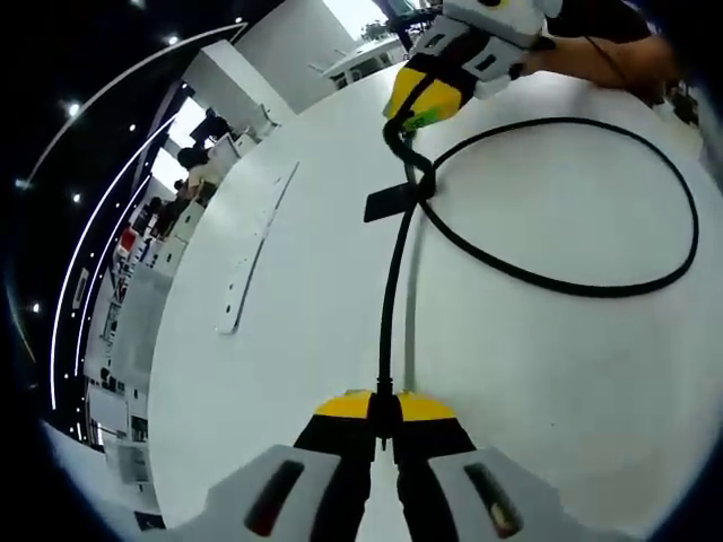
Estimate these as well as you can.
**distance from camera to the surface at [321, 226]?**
Depth: 23.2 cm.

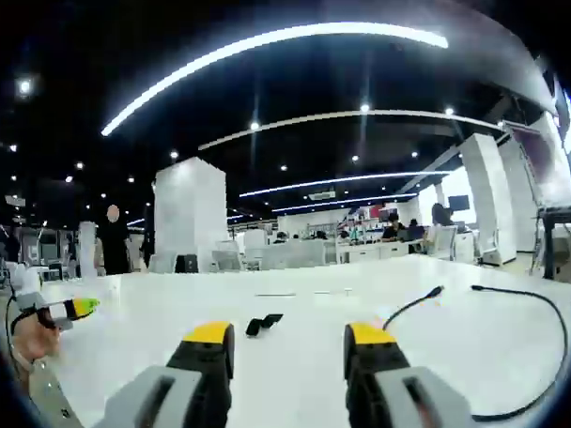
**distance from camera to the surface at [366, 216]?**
Depth: 561.5 cm.

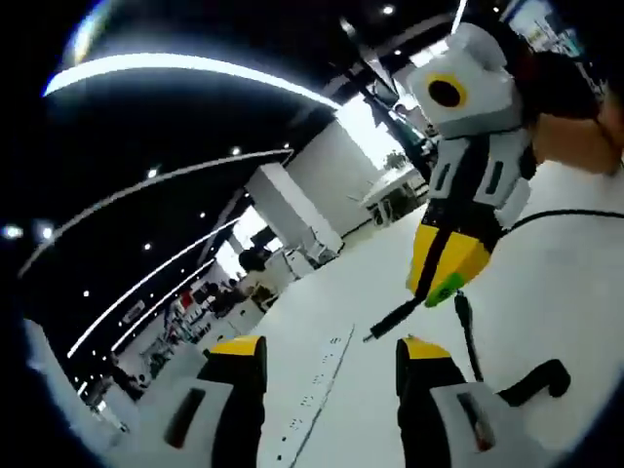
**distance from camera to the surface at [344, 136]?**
Depth: 451.8 cm.

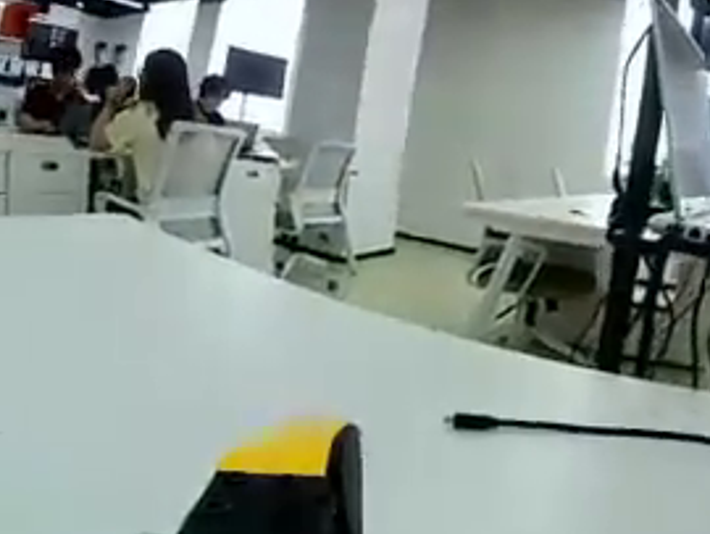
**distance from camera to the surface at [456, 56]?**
Depth: 501.8 cm.

